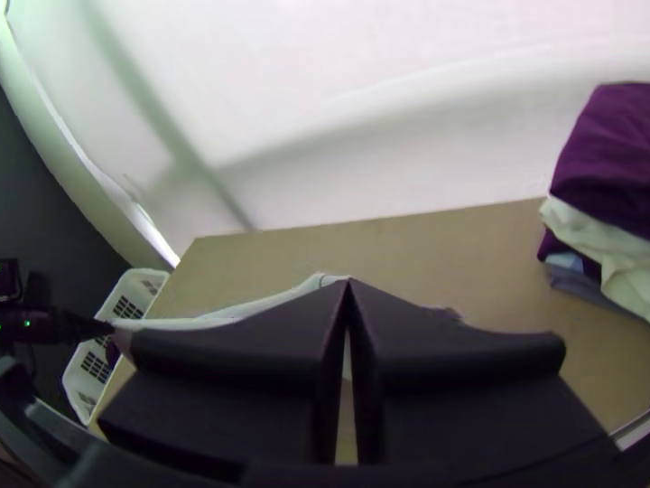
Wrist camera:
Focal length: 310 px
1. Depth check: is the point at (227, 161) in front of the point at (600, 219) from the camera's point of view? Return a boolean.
False
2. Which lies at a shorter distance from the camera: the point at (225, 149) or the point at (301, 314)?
point at (301, 314)
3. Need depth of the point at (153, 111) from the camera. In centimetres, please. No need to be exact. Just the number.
63
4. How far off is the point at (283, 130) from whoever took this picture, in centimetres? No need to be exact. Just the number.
57
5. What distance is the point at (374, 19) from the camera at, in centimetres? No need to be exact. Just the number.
35
